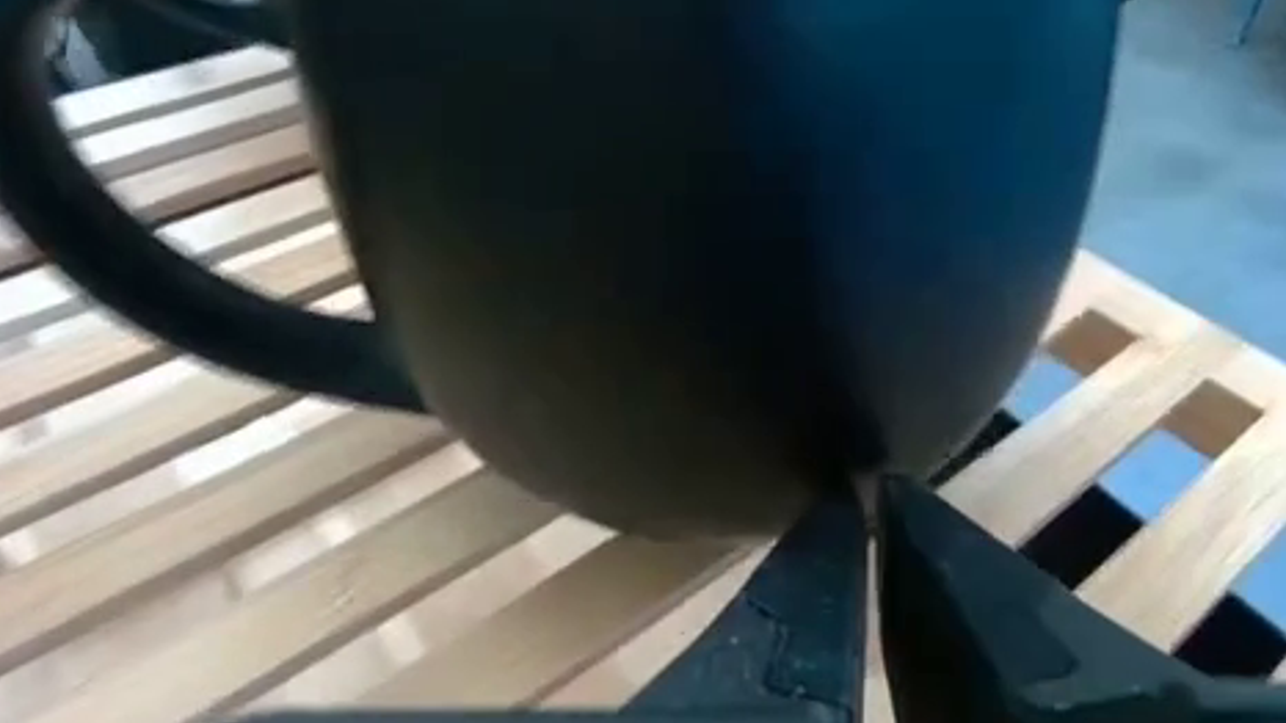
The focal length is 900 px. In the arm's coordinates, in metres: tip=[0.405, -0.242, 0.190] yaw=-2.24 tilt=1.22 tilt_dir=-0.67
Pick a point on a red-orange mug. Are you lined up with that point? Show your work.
Red-orange mug: pixel (691, 189)
Going straight down, the gripper lands at: (859, 532)
Gap right in the image ≈ -0.018 m
Gap up in the image ≈ 0.004 m
Image right, in the arm's axes = (cos(yaw), sin(yaw)) = (cos(-2.24), sin(-2.24)) = (-0.620, -0.784)
Image up, in the arm's axes = (-sin(yaw), cos(yaw)) = (0.784, -0.620)
Move = gap right × image right + gap up × image up = -0.018 × (-0.620, -0.784) + 0.004 × (0.784, -0.620) = (0.014, 0.012) m
Target = tip + move = (0.405, -0.242) + (0.014, 0.012) = (0.419, -0.230) m
Distance to move = √(0.014² + 0.012²) = 0.018 m
Lined up (within 0.02 m)? 0.018 < 0.02, so yes
